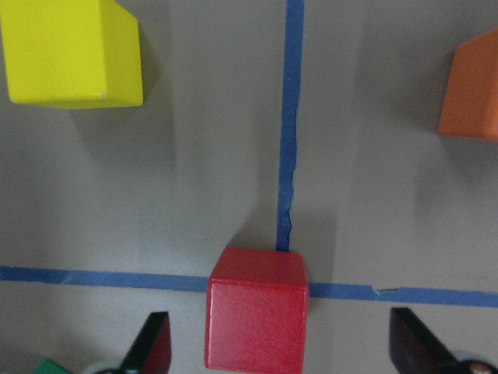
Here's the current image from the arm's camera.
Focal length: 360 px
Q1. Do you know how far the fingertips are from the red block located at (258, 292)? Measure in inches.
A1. 0.7in

